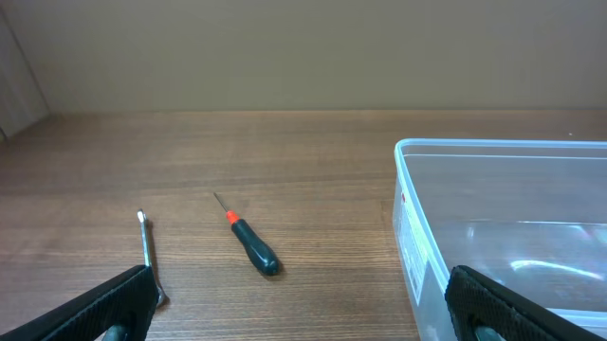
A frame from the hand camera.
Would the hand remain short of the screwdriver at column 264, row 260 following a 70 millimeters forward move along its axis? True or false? true
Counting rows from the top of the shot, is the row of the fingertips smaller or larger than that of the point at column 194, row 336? smaller
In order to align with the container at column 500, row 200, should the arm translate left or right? right
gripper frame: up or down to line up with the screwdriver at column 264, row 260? down
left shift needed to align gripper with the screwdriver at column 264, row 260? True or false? true
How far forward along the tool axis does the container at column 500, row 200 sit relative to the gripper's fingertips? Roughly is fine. 8 inches
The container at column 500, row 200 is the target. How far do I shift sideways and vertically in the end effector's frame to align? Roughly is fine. right by 8 inches, then down by 4 inches
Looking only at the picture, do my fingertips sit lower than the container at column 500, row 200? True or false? true
